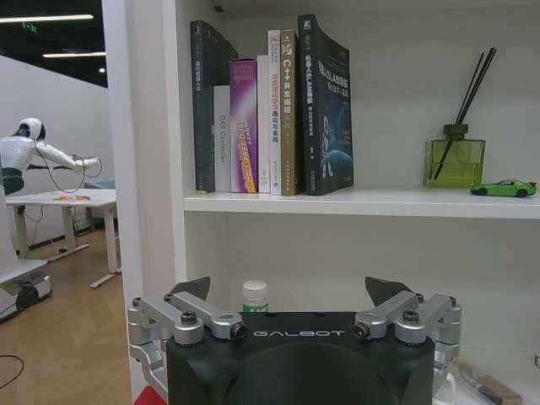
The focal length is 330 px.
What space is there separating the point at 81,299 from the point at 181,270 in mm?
2595

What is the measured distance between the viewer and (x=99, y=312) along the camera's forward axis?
2385mm

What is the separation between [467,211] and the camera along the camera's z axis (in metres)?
0.424

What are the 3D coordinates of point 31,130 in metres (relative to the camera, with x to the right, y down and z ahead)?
(-1.894, -0.603, 2.598)

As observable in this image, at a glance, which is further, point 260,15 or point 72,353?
point 72,353

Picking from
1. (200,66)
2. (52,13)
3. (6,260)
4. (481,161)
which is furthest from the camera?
(52,13)

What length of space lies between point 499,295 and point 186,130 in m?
0.683

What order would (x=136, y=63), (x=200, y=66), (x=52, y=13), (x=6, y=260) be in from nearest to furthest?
(x=200, y=66)
(x=136, y=63)
(x=6, y=260)
(x=52, y=13)

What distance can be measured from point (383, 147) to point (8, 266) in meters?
2.704

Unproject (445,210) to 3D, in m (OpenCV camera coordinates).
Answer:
(0.196, 0.004, 0.371)

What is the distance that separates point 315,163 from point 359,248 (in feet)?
0.908

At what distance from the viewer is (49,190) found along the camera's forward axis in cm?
393.9

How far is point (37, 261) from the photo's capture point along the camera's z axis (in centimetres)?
259.6

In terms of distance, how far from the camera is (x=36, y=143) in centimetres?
252.5

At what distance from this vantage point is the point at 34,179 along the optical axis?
3.774 m

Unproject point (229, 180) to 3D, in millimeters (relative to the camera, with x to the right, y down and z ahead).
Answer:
(-68, -43, 536)

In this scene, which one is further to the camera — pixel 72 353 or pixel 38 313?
pixel 38 313

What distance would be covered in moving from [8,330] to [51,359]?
0.574m

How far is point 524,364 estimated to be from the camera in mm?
639

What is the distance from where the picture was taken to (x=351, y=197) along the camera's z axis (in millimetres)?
487

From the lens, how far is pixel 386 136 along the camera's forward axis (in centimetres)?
64.4

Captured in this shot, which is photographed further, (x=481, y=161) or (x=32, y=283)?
(x=32, y=283)

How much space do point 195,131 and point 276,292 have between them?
1.297 ft
